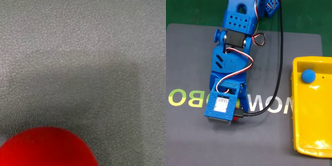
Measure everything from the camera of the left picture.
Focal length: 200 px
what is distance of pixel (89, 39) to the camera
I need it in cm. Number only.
12.6
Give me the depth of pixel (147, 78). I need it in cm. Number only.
12.7
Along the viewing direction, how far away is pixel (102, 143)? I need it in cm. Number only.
11.7
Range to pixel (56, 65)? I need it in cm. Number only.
12.0
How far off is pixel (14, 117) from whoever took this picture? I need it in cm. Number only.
11.2
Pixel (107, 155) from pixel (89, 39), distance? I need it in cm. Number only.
7.0
